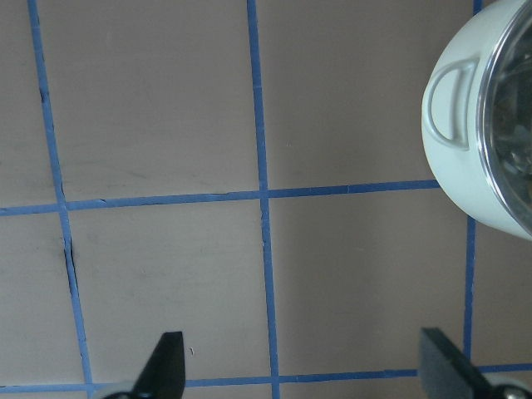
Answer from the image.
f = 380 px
### How far do I shift left or right to line up with the lid at x=504, y=101? In inches, please. Answer in a sentence.
I'd say 9.1 in right.

### In the approach direction, what's the distance between the fingertips and the lid at x=504, y=101? In inches, please. Tell me briefly.
9.7 in forward.

### how much up/down does the arm need to go, in the gripper's frame, to face the lid at x=504, y=101 straight on
In inches, please. Answer in a sentence.
I'd say 5.3 in up.

